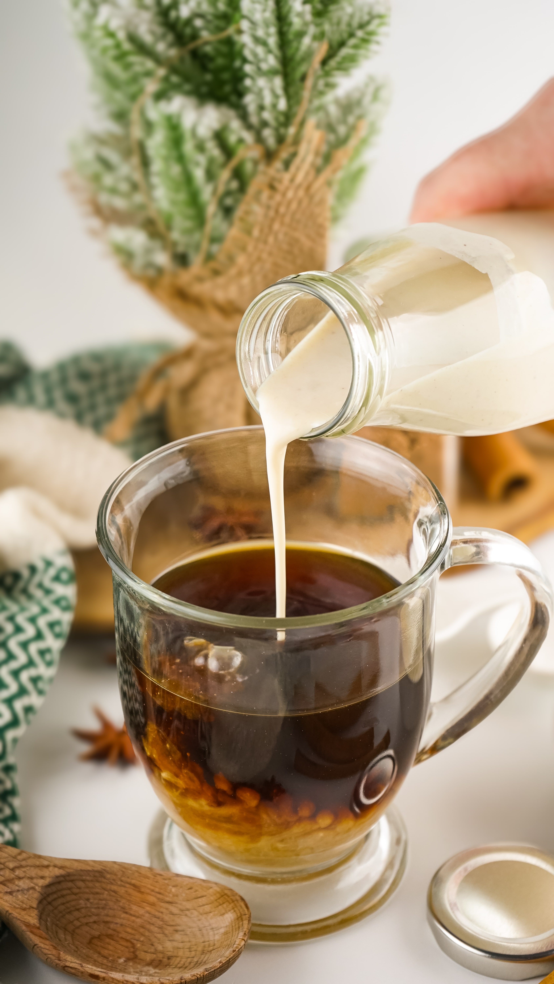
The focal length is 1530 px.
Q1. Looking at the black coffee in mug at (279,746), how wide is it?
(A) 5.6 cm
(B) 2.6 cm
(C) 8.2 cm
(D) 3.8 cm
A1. C

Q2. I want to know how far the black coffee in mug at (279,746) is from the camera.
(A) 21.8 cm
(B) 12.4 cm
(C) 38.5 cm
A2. C

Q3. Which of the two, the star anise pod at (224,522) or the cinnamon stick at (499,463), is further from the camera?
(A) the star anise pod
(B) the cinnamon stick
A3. B

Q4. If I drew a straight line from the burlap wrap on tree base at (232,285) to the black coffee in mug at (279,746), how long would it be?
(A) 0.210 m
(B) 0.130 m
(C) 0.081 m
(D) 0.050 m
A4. A

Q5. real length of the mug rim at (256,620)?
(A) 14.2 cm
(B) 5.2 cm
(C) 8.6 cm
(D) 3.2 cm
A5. C

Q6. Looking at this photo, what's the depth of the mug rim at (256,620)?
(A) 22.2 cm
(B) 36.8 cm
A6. B

